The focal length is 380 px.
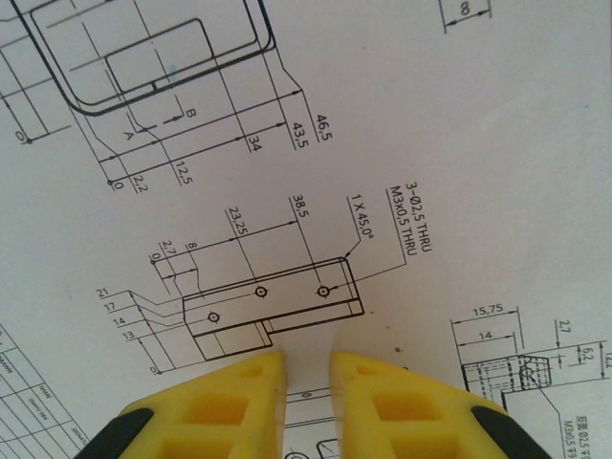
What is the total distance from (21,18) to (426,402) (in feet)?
0.33

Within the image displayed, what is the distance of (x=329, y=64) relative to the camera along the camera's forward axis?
6.4 centimetres

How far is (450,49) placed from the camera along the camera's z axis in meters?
0.06

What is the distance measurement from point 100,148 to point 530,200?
0.08 m

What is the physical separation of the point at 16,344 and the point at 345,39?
0.348 feet

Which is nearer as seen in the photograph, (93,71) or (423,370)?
(93,71)

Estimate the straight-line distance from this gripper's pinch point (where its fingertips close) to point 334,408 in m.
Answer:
0.01

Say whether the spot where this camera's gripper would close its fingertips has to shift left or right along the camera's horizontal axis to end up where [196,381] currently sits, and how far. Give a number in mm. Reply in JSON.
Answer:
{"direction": "left", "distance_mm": 23}

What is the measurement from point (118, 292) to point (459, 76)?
84mm

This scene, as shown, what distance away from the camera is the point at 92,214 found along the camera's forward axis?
0.257 ft

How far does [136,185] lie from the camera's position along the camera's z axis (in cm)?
7.5

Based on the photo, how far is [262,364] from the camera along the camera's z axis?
81mm

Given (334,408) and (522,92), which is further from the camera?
(334,408)

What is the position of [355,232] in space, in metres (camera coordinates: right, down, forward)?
(0.009, 0.001, 0.076)

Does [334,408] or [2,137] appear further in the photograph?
[334,408]

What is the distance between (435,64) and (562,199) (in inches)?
1.43

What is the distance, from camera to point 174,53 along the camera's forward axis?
0.07 meters

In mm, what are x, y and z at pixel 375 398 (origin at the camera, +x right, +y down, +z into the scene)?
(12, 32, 68)

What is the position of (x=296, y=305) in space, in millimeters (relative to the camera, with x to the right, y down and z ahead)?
(-3, 18, 83)

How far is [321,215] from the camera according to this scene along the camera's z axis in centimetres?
7.5

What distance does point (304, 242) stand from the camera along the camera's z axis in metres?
0.08

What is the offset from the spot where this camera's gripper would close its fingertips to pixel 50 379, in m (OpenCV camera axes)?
(-0.069, 0.005, 0.004)

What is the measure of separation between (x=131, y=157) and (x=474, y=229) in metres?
0.07

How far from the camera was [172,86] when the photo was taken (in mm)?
68
